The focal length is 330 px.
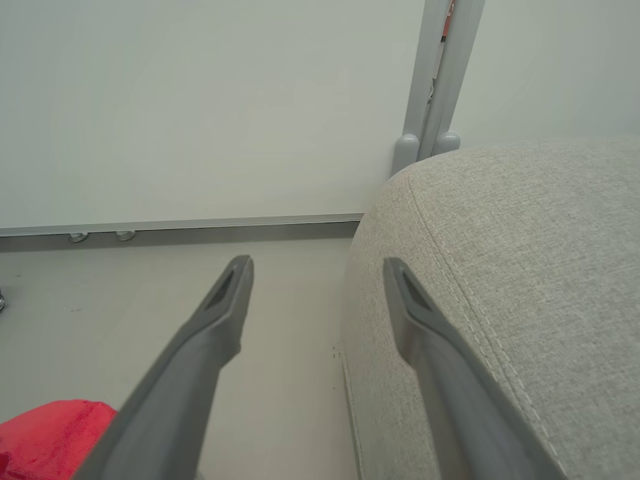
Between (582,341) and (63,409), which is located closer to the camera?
(582,341)

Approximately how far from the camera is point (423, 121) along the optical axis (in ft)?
1.808

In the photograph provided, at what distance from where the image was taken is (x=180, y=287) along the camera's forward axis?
61.7 cm

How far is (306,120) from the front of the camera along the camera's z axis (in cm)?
54.4

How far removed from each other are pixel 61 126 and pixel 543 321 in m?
0.674

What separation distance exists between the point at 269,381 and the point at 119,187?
437mm

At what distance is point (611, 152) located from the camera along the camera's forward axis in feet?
0.851

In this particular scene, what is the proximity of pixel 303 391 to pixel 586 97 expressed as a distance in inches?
24.63

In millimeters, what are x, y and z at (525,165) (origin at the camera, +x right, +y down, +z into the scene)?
(153, -56, 254)

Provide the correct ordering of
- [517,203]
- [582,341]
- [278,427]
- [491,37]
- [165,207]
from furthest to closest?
[165,207], [491,37], [278,427], [517,203], [582,341]

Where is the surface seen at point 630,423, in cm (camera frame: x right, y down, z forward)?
(11.9, 7.0, 12.0)

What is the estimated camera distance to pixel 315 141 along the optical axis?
0.562 metres

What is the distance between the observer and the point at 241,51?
1.580ft

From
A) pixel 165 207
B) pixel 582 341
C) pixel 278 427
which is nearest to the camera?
pixel 582 341

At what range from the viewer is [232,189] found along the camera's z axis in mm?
606

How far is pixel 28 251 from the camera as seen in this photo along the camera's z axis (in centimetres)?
71.5

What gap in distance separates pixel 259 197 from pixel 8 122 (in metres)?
0.419

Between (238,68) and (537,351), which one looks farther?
(238,68)

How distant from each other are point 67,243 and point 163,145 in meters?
0.413

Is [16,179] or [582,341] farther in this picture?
[16,179]

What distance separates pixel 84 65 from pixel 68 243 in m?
0.447

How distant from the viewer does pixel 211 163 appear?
22.61 inches

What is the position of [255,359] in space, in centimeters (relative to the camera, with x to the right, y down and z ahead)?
(-9.8, 18.3, 48.9)
